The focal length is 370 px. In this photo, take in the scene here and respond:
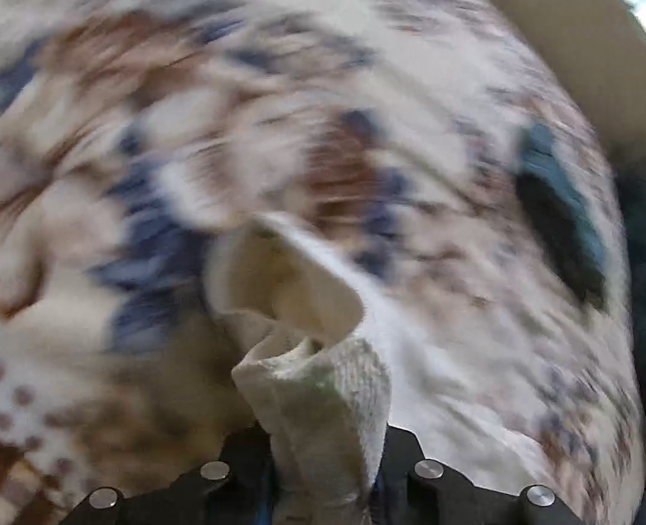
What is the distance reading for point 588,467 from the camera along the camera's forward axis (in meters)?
0.396

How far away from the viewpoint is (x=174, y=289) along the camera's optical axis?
0.635 ft

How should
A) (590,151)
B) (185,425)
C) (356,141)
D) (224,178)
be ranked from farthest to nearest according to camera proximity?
(590,151) > (356,141) > (224,178) > (185,425)

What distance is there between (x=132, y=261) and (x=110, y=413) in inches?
3.25

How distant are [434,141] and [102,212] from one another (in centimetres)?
36.3

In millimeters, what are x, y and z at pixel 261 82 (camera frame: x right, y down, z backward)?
(-52, -159, -297)

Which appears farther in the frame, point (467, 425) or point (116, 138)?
point (467, 425)

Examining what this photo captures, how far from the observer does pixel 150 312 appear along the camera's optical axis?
0.181m

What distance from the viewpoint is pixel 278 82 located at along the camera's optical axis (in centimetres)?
30.8

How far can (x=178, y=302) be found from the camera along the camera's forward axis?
19.2cm

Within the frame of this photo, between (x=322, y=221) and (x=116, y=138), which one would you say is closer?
(x=116, y=138)

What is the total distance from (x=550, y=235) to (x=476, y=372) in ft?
1.102

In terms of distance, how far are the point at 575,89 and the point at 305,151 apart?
166.2 cm

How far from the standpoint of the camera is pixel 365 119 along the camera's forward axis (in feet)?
1.171

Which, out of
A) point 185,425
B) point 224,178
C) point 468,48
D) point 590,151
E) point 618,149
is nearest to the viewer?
point 185,425

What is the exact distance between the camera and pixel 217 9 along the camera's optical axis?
1.014 ft

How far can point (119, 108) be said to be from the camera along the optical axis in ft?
0.705

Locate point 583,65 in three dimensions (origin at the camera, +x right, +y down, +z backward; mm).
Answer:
(1134, -914, -1167)

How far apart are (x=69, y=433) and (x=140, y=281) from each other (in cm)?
9.0

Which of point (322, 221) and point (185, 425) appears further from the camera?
point (322, 221)

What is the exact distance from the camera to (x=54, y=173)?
176 millimetres

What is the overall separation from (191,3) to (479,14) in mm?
976

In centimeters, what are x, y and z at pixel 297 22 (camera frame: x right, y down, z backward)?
(-2.8, -28.3, -36.9)
